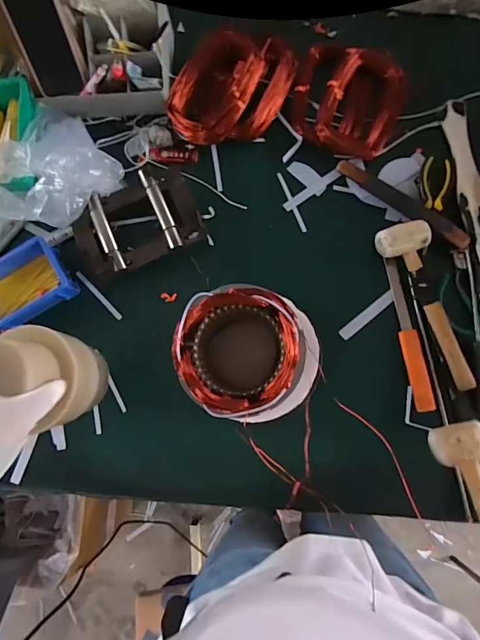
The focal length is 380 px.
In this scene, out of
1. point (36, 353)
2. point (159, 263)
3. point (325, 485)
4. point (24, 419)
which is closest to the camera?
point (24, 419)

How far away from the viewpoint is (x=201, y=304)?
1.439 ft

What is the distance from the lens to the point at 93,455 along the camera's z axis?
59.7 centimetres

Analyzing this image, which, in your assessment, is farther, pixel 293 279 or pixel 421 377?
pixel 293 279

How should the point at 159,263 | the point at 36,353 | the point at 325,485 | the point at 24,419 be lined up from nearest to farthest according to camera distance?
the point at 24,419
the point at 36,353
the point at 325,485
the point at 159,263

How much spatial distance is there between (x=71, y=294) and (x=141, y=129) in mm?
305

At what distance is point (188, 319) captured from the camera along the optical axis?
1.427 feet

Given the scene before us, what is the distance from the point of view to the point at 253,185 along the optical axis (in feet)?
2.092

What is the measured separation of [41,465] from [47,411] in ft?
0.969

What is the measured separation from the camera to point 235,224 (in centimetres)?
63.2

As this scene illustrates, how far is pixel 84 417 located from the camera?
593mm

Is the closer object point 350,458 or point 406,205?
point 350,458

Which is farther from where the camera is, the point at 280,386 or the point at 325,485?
the point at 325,485

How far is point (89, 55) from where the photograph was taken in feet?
1.977

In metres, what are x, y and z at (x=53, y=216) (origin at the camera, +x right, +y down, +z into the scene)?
(-0.268, -0.149, 0.552)

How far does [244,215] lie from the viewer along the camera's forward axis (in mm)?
632

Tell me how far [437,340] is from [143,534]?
3.861 feet

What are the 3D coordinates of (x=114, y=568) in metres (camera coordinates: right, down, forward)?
(-0.414, 0.817, 1.261)

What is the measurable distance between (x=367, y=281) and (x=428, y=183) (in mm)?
183

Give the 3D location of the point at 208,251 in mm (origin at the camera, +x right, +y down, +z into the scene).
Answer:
(-52, -111, 623)

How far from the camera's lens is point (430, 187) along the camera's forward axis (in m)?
0.606

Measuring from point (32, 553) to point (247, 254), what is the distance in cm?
94.7

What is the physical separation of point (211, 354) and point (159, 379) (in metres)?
0.092
